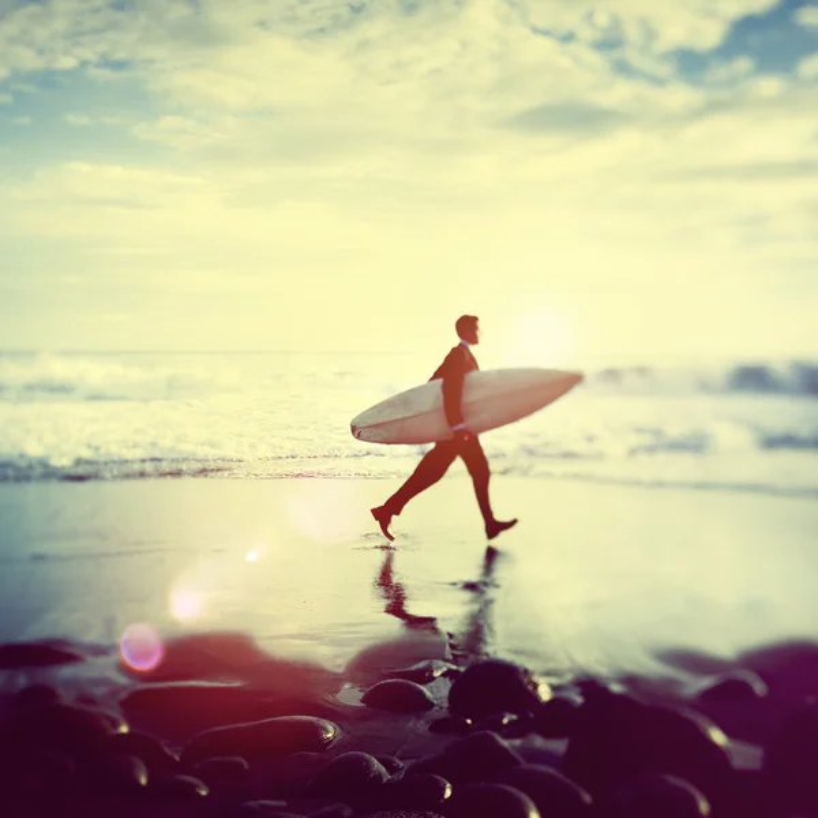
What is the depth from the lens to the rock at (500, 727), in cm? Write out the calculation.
Edges: (474, 726), (534, 726)
True size parallel to the image plane ≈ 28.0 cm
Apparent size = 534 - 474 = 60 px
Focal length ≈ 860 px
Distance = focal length * true size / apparent size = 860 * 28.0 / 60 = 401.3 cm
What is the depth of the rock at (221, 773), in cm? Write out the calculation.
Edges: (194, 772), (250, 769)
True size parallel to the image plane ≈ 24.1 cm
Apparent size = sqrt((250 - 194)^2 + (772 - 769)^2) = 56 px
Distance = focal length * true size / apparent size = 860 * 24.1 / 56 = 370.1 cm
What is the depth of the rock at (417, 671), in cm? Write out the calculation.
Edges: (385, 679), (446, 661)
True size parallel to the image plane ≈ 33.2 cm
Apparent size = sqrt((446 - 385)^2 + (679 - 661)^2) = 64 px
Distance = focal length * true size / apparent size = 860 * 33.2 / 64 = 446.1 cm
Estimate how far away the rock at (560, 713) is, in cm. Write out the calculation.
Edges: (535, 716), (576, 716)
True size parallel to the image plane ≈ 19.3 cm
Apparent size = 576 - 535 = 41 px
Distance = focal length * true size / apparent size = 860 * 19.3 / 41 = 404.8 cm
